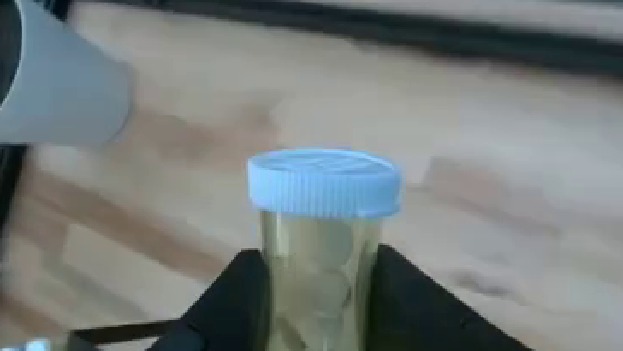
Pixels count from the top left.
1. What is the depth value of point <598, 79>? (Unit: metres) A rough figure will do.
about 0.37m
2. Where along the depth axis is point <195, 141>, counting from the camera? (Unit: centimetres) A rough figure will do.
about 49cm
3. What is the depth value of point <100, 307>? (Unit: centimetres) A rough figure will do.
about 51cm
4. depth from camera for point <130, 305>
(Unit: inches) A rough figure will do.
about 19in
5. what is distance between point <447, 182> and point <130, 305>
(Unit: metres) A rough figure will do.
about 0.30m
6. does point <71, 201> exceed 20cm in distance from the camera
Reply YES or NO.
YES
